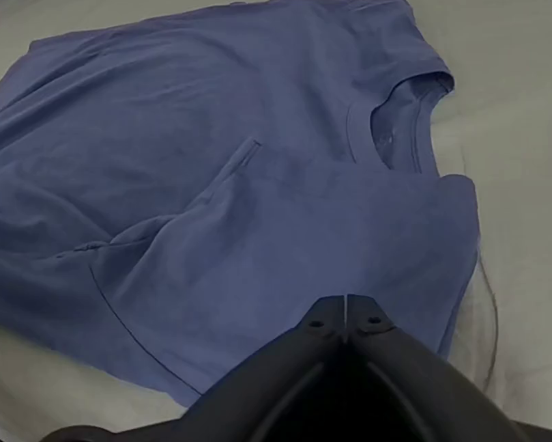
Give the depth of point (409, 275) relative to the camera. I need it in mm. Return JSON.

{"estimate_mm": 203}

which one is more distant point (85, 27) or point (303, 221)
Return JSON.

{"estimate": "point (85, 27)"}

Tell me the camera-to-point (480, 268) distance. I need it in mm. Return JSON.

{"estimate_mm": 209}

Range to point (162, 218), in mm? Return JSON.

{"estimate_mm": 268}

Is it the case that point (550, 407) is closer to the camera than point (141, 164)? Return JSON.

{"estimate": true}

